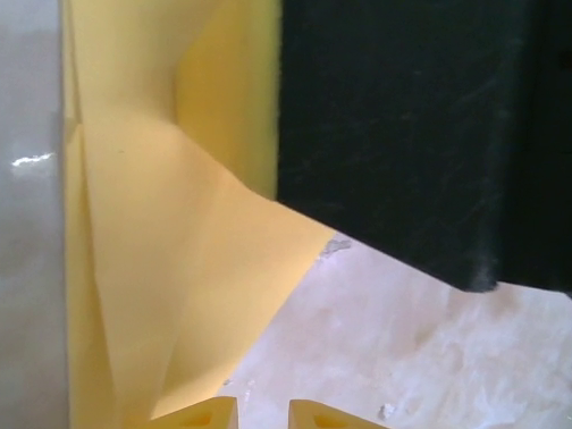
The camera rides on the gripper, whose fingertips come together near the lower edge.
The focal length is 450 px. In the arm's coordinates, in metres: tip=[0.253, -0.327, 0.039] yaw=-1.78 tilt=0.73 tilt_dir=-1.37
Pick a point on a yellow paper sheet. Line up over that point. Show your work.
Yellow paper sheet: pixel (184, 262)
Going straight down, the gripper lands at: (203, 377)
Offset right in the image ≈ -0.004 m
Offset up in the image ≈ 0.031 m
Image right, in the arm's axes = (cos(yaw), sin(yaw)) = (cos(-1.78), sin(-1.78)) = (-0.208, -0.978)
Image up, in the arm's axes = (-sin(yaw), cos(yaw)) = (0.978, -0.208)
Move = offset right · image right + offset up · image up = -0.004 · (-0.208, -0.978) + 0.031 · (0.978, -0.208) = (0.031, -0.003) m
New position = tip + move = (0.253, -0.327) + (0.031, -0.003) = (0.284, -0.330) m
Length of the move = √(0.031² + (-0.003)²) = 0.031 m
Already lined up (within 0.02 m)? 0.031 ≥ 0.02, so no
